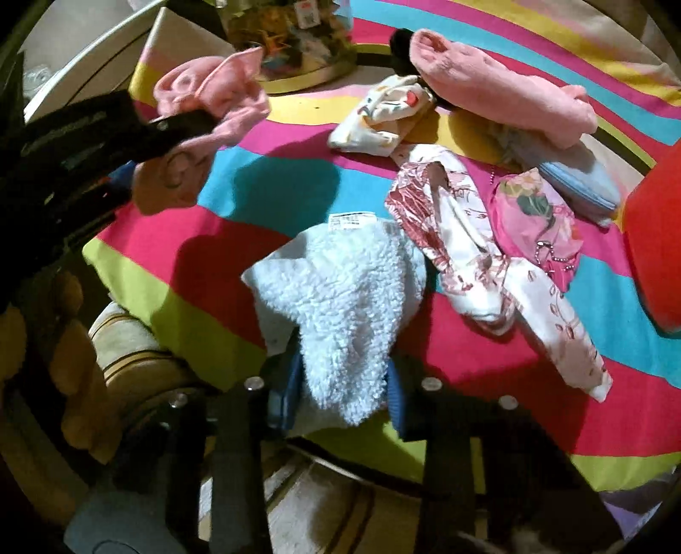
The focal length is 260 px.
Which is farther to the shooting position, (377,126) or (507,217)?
(377,126)

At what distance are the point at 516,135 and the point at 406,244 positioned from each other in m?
0.117

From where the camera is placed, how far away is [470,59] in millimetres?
89

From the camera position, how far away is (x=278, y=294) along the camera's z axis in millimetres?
101

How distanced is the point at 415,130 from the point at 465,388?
17.4cm

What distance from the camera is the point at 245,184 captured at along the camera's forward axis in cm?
17.6

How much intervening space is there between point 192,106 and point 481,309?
0.166 metres

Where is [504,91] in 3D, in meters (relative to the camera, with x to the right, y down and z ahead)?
(0.083, -0.091, 0.094)

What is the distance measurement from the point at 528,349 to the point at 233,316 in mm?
164

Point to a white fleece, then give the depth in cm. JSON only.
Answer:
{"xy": [341, 298], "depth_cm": 9.8}

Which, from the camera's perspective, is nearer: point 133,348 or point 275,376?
point 275,376

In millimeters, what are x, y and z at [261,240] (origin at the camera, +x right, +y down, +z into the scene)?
(-50, -17, 155)

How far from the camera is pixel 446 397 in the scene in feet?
0.231

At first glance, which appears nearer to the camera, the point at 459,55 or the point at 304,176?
the point at 459,55

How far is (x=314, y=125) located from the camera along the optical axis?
0.191 metres

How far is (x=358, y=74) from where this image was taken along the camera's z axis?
0.727ft

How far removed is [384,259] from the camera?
0.104 meters

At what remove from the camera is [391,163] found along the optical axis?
16.3 cm
